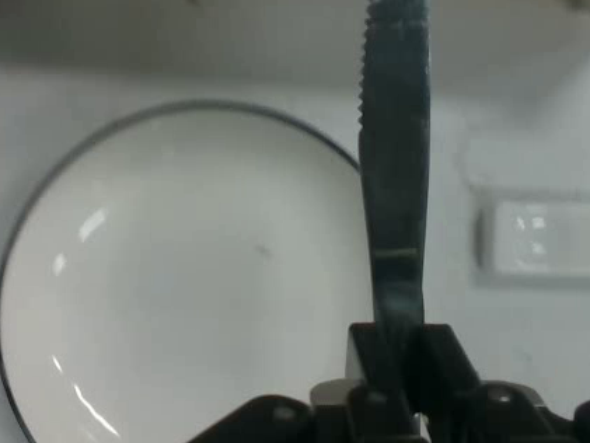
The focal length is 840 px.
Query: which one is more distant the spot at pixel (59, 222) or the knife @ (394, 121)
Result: spot at pixel (59, 222)
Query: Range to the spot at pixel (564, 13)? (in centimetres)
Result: 38.1
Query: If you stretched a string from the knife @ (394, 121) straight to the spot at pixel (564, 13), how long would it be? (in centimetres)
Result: 24.1
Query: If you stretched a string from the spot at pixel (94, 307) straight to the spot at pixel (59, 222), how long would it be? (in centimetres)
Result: 4.0
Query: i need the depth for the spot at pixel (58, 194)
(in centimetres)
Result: 36.5
